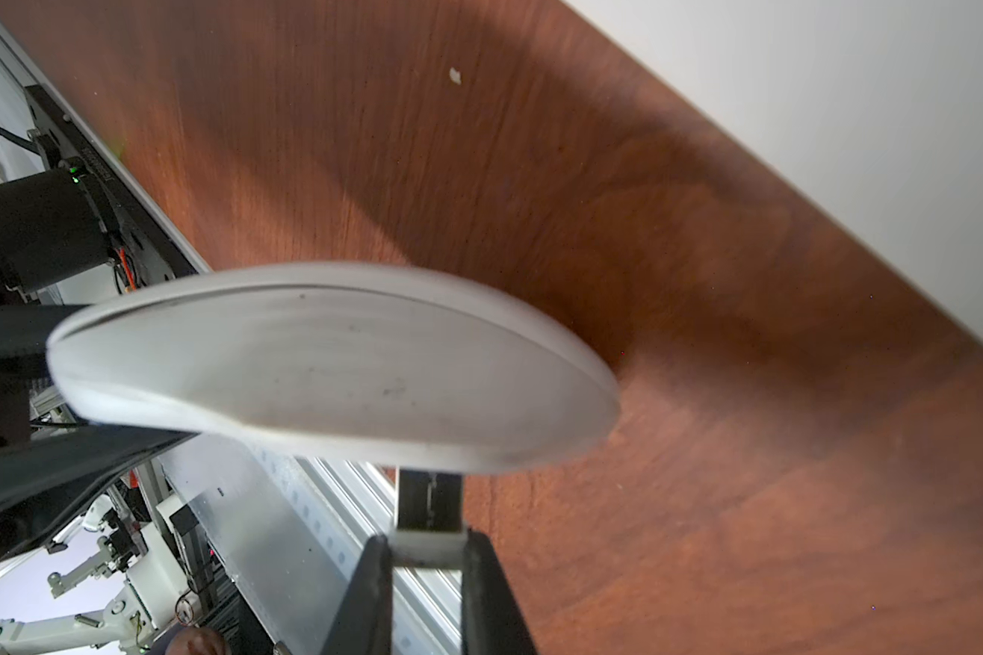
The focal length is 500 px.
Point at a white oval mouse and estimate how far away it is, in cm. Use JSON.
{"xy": [335, 360], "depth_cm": 8.3}
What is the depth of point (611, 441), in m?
0.124
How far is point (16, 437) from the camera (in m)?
0.128
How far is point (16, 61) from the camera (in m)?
0.376
